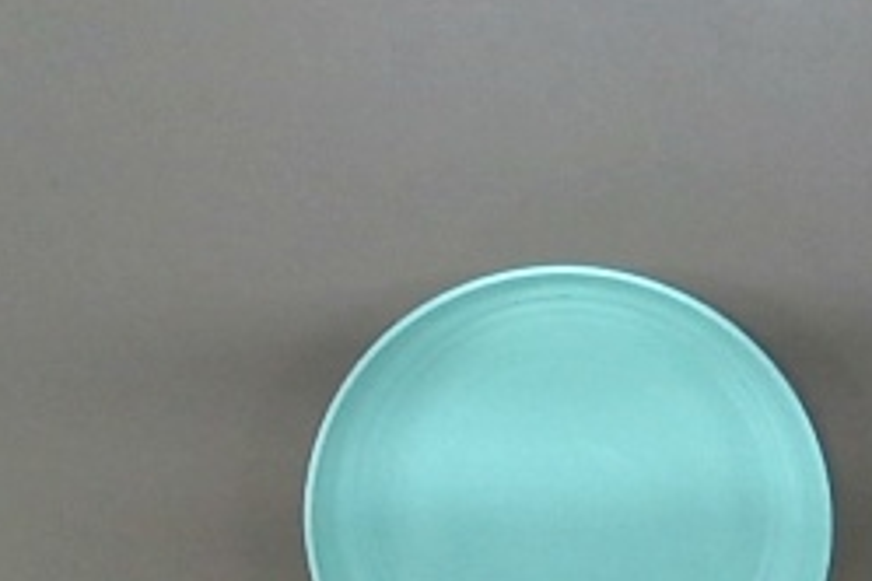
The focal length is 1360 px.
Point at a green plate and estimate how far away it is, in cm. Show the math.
Pixel: (569, 484)
Edges: (306, 519), (828, 519)
Apparent span = 828 - 306 = 522 px
Physical span ~ 19.5 cm
Depth = focal length * physical span / apparent span = 1360 * 19.5 / 522 = 50.8 cm
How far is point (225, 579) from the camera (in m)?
0.540
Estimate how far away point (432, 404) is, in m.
0.520
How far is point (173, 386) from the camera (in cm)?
53.1
